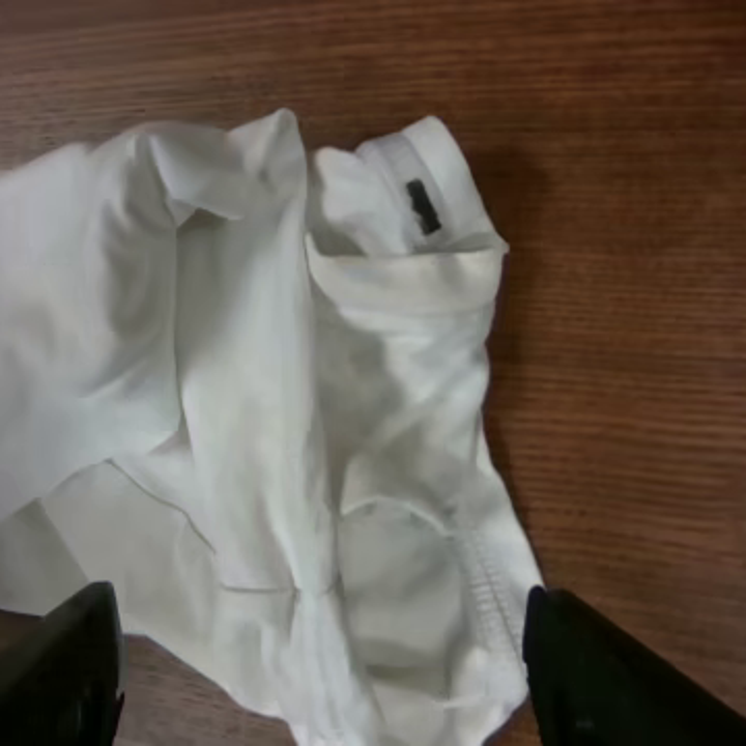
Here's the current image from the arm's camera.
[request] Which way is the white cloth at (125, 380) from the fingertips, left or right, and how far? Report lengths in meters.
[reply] Roughly 0.055 m to the left for the white cloth at (125, 380).
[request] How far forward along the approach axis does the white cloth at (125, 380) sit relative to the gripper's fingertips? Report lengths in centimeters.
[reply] 8.5 cm more.
